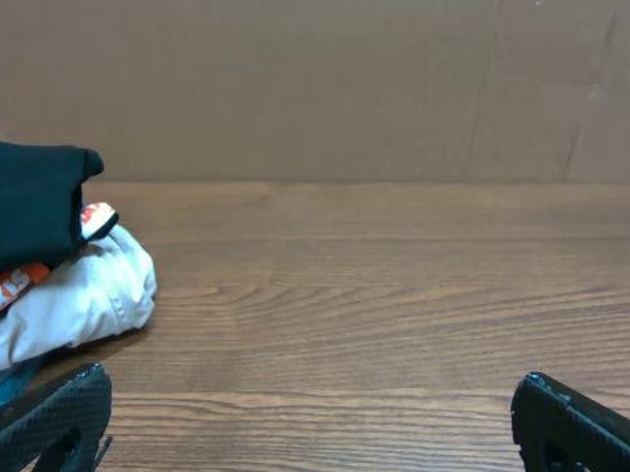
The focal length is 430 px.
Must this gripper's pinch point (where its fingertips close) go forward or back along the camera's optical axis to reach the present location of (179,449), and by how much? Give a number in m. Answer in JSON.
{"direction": "forward", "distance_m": 0.164}

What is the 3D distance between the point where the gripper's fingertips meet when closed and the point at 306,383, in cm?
22.0

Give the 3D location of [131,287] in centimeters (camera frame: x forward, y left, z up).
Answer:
(32.3, 13.9, -3.9)

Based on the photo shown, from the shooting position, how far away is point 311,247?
46.5 centimetres

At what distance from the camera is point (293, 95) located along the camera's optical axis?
0.562 meters

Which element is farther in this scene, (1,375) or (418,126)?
(418,126)

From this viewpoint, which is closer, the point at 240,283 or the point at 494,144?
the point at 240,283

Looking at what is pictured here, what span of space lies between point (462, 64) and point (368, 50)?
12.3cm

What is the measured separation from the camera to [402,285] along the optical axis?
0.406 meters

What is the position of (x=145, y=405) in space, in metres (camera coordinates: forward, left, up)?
(0.286, 0.115, -0.115)

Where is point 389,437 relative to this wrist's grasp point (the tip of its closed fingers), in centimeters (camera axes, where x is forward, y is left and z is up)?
(17.2, -4.8, -9.3)

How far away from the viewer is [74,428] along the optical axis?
3.22 inches

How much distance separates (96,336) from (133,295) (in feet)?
0.124

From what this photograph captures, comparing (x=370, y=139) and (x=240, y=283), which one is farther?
(x=370, y=139)

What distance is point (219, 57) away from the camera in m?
0.538

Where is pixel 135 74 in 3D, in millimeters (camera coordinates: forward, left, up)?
(549, 232, 210)

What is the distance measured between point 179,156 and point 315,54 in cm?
23.7

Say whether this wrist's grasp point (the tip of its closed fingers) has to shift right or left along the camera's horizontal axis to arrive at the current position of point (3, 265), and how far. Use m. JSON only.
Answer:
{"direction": "left", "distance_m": 0.172}

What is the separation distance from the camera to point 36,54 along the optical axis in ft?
1.761

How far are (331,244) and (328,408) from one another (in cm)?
21.3

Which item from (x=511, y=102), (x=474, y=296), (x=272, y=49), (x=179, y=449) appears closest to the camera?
(x=179, y=449)

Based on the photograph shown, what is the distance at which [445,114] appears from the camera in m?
0.575

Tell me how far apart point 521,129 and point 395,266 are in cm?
31.0

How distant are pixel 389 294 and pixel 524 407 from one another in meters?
0.304

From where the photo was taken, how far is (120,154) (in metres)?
0.606

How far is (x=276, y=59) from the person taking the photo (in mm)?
539

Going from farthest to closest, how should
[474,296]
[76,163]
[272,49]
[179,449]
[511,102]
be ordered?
[511,102] > [272,49] > [474,296] > [76,163] > [179,449]
